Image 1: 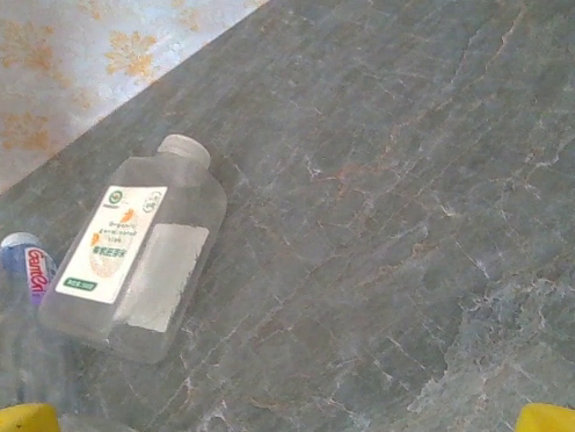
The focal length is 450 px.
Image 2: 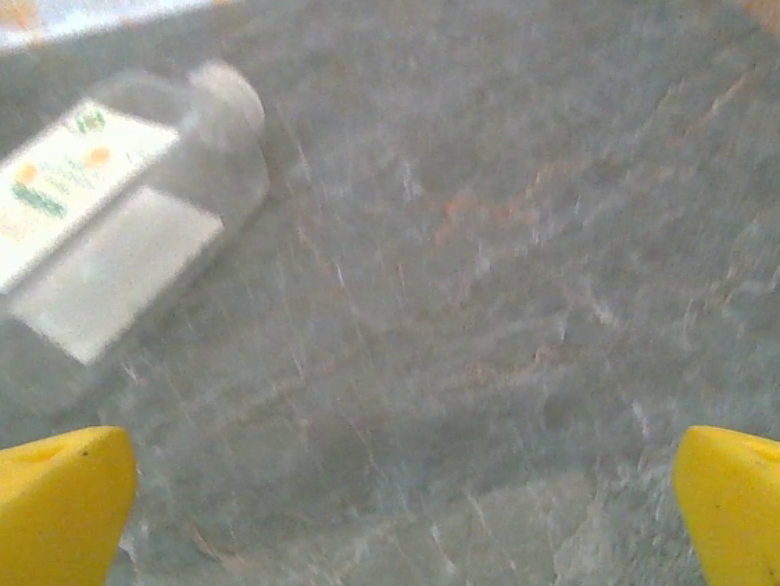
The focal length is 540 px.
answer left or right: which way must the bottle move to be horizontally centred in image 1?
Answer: right
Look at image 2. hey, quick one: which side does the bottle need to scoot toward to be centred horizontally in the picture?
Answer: right
